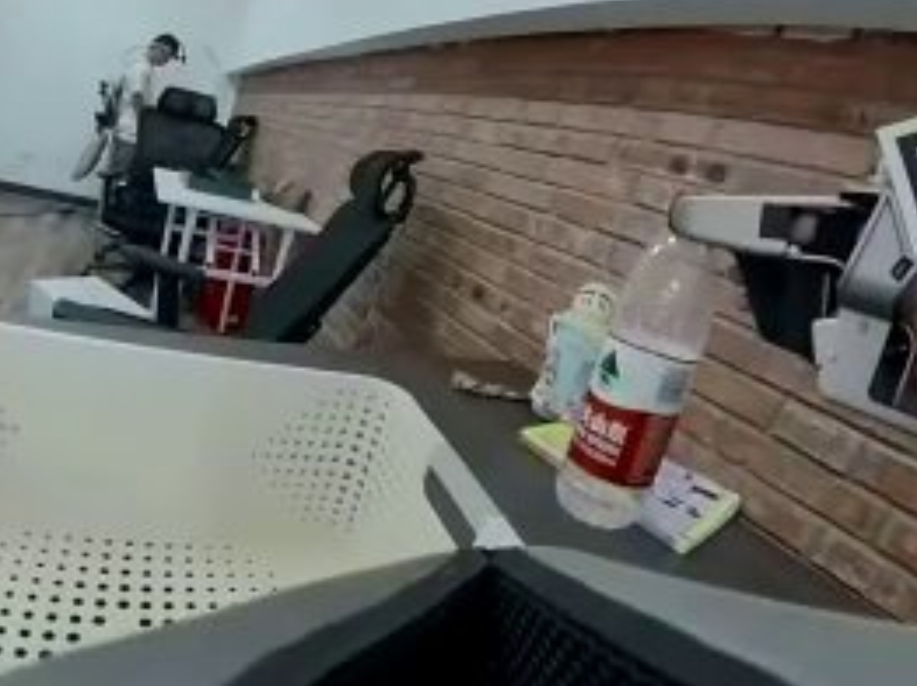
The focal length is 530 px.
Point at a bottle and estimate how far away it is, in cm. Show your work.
Position in the image: (663, 320)
Endpoints: (595, 367), (684, 399)
Size in pixels = √((684 − 595)² + (399 − 367)²) = 95 px
True size ≈ 6.0 cm
Distance from the camera = focal length × true size ÷ size in pixels = 530 × 6.0 ÷ 95 = 33.5 cm
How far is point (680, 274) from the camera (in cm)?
30.9
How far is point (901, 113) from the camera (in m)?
0.560
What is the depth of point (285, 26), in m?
2.552
